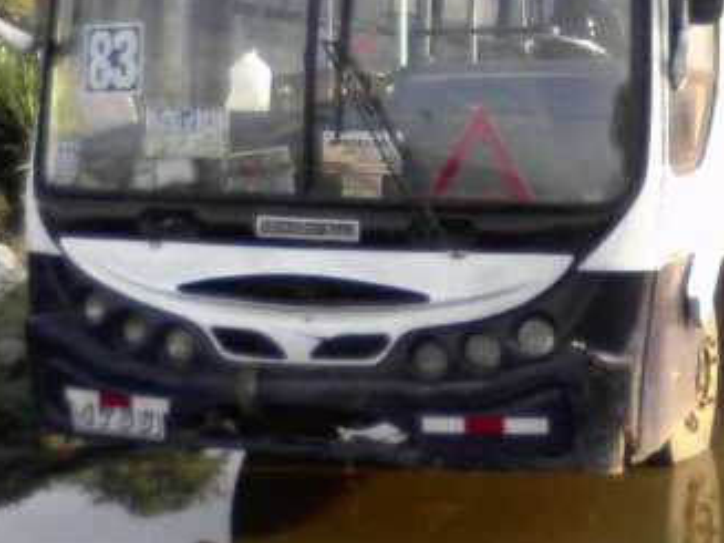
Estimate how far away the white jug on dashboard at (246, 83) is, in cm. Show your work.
Endpoints: (251, 48), (251, 111)
Actual span ≈ 24.3 cm
Span in pixels = 111 − 48 = 63 px
Focal length ≈ 1840 px
Depth = focal length × actual span ÷ span in pixels = 1840 × 24.3 ÷ 63 = 709.7 cm
